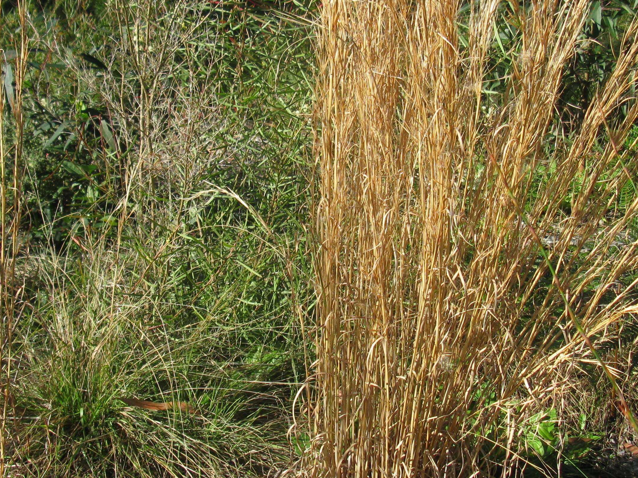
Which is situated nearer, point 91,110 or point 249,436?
point 249,436

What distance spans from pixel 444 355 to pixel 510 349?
0.55 feet

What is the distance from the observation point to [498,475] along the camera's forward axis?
230 centimetres

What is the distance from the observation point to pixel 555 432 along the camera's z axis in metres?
2.58

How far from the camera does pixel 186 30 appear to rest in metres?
3.14

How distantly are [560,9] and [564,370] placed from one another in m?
0.87

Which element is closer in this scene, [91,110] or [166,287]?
[166,287]

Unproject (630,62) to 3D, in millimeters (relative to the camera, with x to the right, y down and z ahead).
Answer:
(607, -344, 1748)

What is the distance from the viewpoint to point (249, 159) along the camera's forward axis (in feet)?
9.97

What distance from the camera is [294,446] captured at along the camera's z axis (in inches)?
88.1

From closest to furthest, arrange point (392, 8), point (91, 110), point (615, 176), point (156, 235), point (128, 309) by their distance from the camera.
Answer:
1. point (392, 8)
2. point (615, 176)
3. point (128, 309)
4. point (156, 235)
5. point (91, 110)

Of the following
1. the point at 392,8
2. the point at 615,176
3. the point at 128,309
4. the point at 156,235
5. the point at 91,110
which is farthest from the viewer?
the point at 91,110

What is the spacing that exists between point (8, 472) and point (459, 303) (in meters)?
1.13

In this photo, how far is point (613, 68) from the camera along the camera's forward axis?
3.04 metres

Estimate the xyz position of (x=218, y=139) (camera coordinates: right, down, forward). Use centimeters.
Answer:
(-33, -33, 293)

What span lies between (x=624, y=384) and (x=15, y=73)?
6.17 feet

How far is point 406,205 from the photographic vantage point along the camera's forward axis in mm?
1707

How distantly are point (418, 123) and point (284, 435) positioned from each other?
3.95 ft

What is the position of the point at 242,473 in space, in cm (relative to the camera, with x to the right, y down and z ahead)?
(-20, 62, 241)

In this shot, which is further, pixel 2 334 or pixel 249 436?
pixel 249 436

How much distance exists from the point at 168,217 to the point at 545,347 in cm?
141

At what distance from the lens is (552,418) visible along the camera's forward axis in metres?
2.63

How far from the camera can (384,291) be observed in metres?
1.79
